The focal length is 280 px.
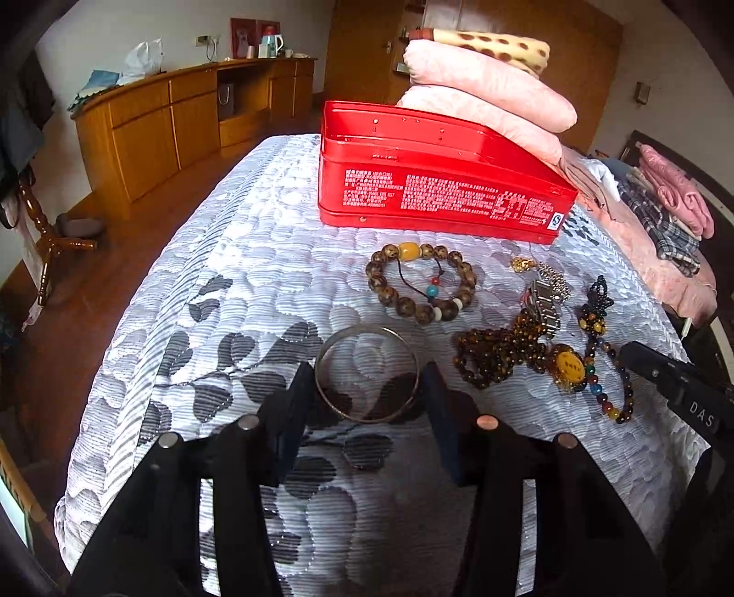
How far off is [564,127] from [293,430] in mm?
1160

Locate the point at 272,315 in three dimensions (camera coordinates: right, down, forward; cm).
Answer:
(-5.3, 0.7, 14.9)

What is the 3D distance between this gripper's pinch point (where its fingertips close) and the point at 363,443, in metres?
0.03

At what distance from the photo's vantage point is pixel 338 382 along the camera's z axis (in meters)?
0.13

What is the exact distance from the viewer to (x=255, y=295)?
0.16m

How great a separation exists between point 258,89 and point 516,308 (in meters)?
2.39

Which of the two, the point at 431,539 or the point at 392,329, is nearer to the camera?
the point at 431,539

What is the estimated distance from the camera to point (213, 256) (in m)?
0.17

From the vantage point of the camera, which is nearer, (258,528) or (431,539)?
(258,528)

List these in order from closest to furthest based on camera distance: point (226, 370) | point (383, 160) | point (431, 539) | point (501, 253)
point (431, 539) < point (226, 370) < point (383, 160) < point (501, 253)

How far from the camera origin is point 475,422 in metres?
0.07

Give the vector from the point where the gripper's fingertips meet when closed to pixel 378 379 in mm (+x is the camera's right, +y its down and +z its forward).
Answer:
(5, 3, 2)

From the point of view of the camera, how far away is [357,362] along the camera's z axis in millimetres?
138

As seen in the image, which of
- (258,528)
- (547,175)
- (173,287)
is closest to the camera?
(258,528)

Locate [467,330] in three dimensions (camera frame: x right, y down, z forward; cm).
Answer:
(5.9, 1.7, 16.2)

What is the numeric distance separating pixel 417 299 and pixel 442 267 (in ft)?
0.14

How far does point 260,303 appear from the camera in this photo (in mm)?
153

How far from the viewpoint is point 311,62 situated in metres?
1.95

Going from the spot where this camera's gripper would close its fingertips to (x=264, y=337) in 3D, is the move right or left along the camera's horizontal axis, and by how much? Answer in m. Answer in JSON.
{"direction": "left", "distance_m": 0.054}

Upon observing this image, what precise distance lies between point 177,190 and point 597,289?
67.12 inches

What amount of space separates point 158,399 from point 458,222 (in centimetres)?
24.2

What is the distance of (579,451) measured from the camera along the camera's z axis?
0.05m

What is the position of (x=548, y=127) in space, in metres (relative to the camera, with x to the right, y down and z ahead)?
(0.652, -0.634, 0.725)

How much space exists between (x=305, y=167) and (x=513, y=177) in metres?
0.22

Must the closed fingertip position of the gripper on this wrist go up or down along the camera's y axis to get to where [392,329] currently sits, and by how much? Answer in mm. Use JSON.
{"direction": "up", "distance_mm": 20}

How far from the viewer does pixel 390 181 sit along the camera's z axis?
0.19 m

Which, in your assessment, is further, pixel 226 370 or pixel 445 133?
pixel 445 133
